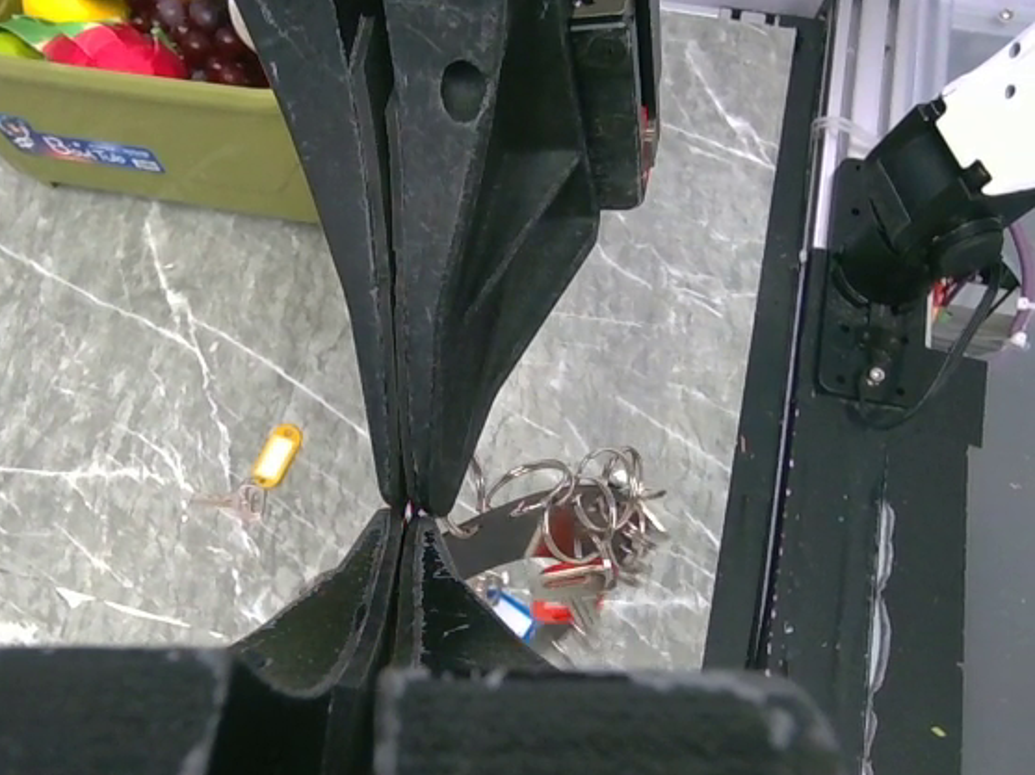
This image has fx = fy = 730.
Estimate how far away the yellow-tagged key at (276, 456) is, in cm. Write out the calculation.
True span ~ 4.8 cm
Endpoints: (260, 485), (293, 427)
Apparent span = sqrt((293 - 260)**2 + (485 - 427)**2) = 67 px
Depth = focal length * true span / apparent span = 730 * 4.8 / 67 = 52.3 cm
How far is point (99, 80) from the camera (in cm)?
42.5
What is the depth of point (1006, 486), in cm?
48.0
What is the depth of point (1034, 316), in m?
0.516
